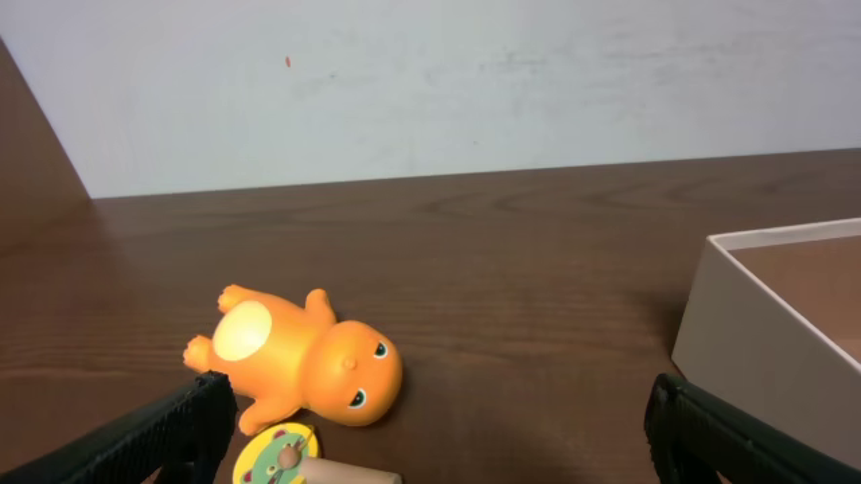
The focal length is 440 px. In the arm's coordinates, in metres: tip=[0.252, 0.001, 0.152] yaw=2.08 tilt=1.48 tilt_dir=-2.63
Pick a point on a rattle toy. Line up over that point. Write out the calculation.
Rattle toy: at (279, 459)
Going straight down, the gripper lands: below the image
Error right in the image: about -0.100 m
Error up in the image: about 0.086 m
Image right, in the arm's axes = (cos(yaw), sin(yaw)) = (cos(2.08), sin(2.08)) = (-0.487, 0.873)
Image up, in the arm's axes = (-sin(yaw), cos(yaw)) = (-0.873, -0.487)
Move = error right * image right + error up * image up = -0.100 * (-0.487, 0.873) + 0.086 * (-0.873, -0.487) = (-0.026, -0.129) m
Goal = tip + move = (0.252, 0.001) + (-0.026, -0.129) = (0.226, -0.128) m
Length of the move = sqrt((-0.026)^2 + (-0.129)^2) = 0.132 m
Lined up before moving (within 0.02 m)? 0.132 >= 0.02, so no
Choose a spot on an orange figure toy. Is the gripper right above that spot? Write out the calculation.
Orange figure toy: at (300, 362)
Going straight down, the gripper lands: below the image
Error right in the image: about -0.089 m
Error up in the image: about 0.124 m
Image right, in the arm's axes = (cos(yaw), sin(yaw)) = (cos(2.08), sin(2.08)) = (-0.487, 0.873)
Image up, in the arm's axes = (-sin(yaw), cos(yaw)) = (-0.873, -0.487)
Move = error right * image right + error up * image up = -0.089 * (-0.487, 0.873) + 0.124 * (-0.873, -0.487) = (-0.065, -0.138) m
Goal = tip + move = (0.252, 0.001) + (-0.065, -0.138) = (0.187, -0.137) m
Length of the move = sqrt((-0.065)^2 + (-0.138)^2) = 0.153 m
Lined up (within 0.02 m)? 0.153 >= 0.02, so no
